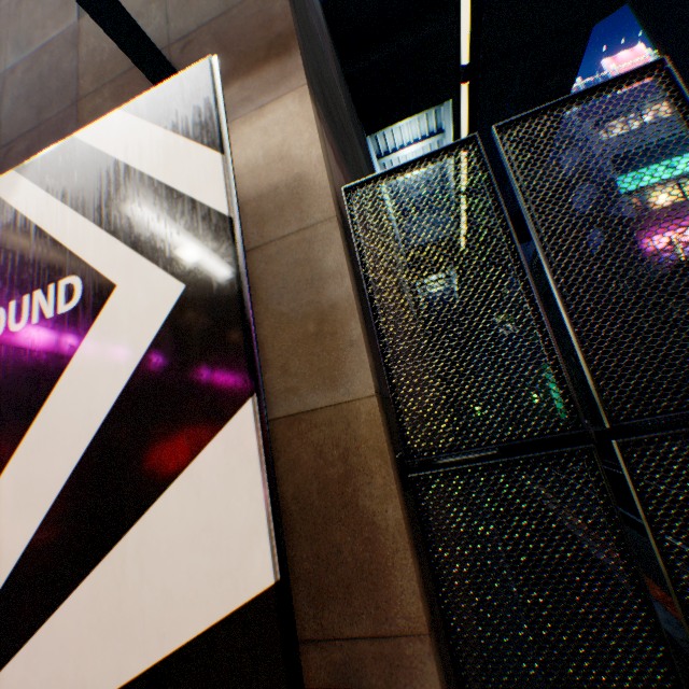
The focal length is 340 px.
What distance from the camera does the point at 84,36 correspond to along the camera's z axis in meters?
4.72

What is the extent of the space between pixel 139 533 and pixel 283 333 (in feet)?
5.25

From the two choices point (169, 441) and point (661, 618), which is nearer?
point (169, 441)

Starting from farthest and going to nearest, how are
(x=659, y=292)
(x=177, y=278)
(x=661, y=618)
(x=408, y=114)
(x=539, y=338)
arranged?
(x=659, y=292), (x=408, y=114), (x=661, y=618), (x=539, y=338), (x=177, y=278)

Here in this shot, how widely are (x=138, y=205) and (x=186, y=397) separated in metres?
1.46

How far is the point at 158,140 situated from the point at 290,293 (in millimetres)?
1418

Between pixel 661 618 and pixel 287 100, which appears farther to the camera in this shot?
pixel 661 618

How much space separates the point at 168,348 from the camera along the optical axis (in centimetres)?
207

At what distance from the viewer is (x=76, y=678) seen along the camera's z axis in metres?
1.83

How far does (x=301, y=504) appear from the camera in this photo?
8.23ft

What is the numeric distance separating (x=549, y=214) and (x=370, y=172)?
15158mm

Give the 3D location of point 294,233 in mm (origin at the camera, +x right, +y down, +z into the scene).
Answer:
(-435, -968, 2994)

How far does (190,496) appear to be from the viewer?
1828mm

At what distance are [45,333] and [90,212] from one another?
94cm

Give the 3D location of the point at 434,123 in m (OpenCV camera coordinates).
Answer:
(4.02, -9.89, 15.41)

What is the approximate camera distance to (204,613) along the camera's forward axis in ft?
5.51

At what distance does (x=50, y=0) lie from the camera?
5230 mm

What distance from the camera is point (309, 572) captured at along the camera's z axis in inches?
94.5

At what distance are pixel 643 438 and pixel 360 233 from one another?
242 cm

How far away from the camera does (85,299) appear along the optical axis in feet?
7.83

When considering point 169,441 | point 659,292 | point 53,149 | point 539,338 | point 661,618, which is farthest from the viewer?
point 659,292

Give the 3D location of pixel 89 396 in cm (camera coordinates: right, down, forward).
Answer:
(-162, 33, 220)

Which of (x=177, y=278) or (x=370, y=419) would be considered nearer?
(x=177, y=278)
